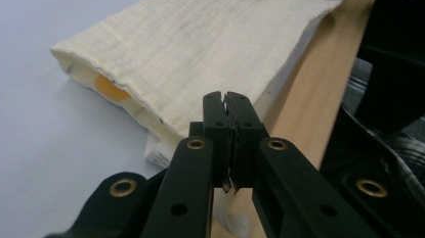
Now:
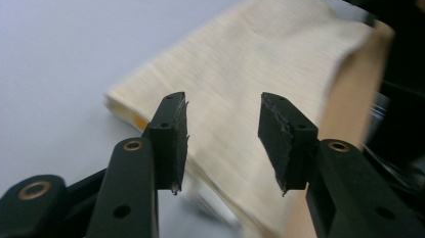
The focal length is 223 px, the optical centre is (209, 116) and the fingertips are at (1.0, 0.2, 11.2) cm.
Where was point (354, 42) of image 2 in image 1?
[333, 4]
